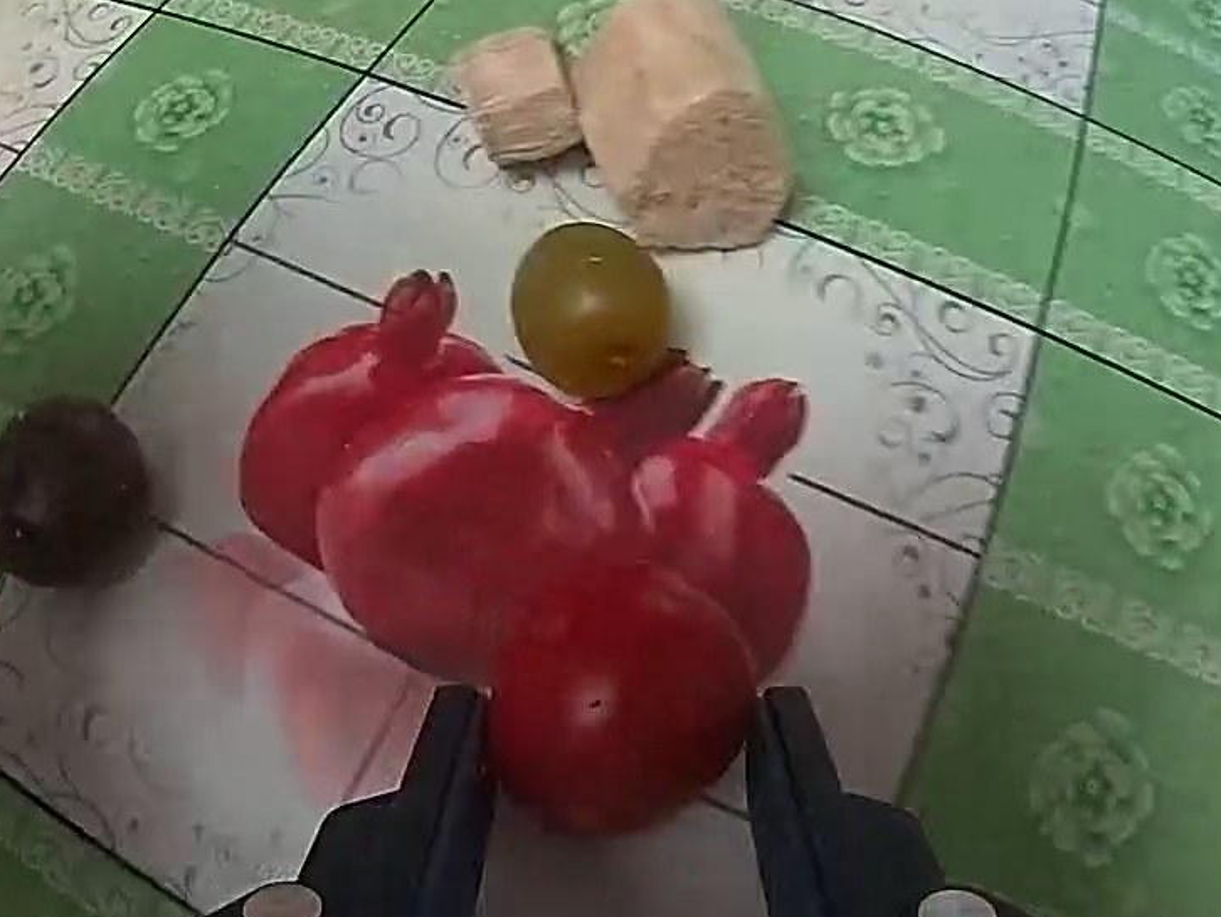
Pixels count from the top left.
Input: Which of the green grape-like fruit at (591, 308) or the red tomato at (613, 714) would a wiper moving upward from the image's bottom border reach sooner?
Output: The red tomato.
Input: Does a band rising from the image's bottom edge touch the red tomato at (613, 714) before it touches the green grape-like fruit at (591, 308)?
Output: Yes.
